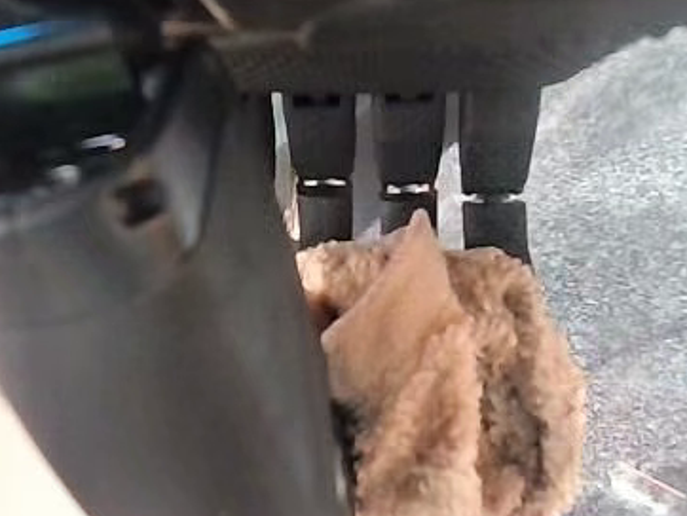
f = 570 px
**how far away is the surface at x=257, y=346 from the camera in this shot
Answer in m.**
Approx. 0.068 metres.

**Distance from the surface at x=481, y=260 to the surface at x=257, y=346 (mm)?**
Approx. 53 millimetres.

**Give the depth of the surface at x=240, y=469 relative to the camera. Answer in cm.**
Approx. 7.3 centimetres.

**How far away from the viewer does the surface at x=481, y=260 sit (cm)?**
Approx. 10.6 centimetres.

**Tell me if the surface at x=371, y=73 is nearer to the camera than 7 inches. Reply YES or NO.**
YES.

